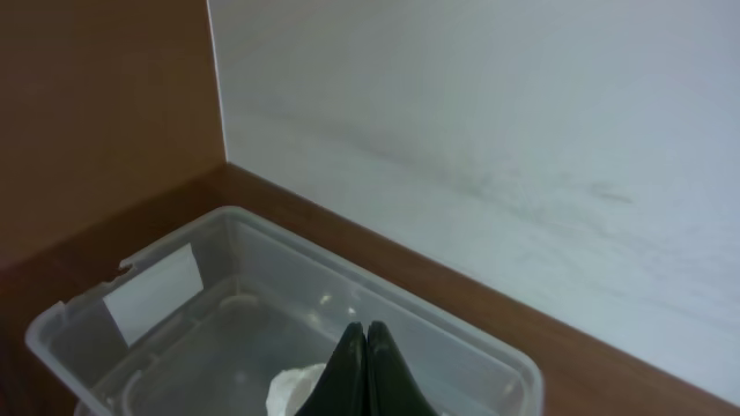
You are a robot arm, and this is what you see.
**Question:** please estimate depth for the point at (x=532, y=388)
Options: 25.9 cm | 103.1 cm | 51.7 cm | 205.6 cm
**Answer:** 25.9 cm

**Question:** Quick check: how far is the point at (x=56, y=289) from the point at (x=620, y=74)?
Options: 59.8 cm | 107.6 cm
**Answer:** 59.8 cm

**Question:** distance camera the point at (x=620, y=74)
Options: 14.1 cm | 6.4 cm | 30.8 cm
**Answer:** 30.8 cm

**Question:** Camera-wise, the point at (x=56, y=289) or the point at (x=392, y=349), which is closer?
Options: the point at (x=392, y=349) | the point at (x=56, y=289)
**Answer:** the point at (x=392, y=349)

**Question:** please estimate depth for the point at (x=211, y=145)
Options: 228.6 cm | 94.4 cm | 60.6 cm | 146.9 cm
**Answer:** 60.6 cm

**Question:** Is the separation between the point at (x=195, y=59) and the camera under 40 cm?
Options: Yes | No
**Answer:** No

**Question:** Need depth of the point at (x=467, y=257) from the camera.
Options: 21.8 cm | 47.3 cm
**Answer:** 47.3 cm

